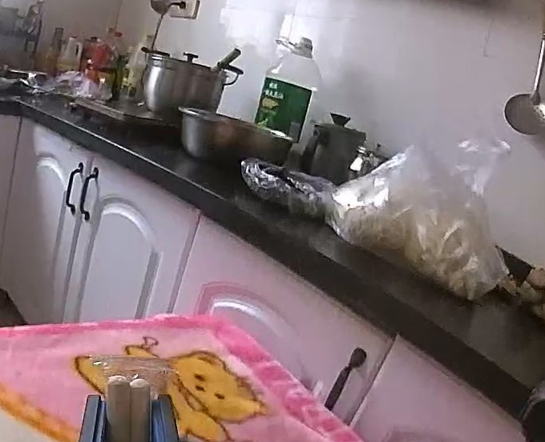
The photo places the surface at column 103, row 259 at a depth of 41 inches.
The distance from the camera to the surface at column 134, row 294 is 38 inches.
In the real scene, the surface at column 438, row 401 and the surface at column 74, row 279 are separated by 35 inches, point to point.
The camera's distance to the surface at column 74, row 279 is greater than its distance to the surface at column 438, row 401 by 23 inches.
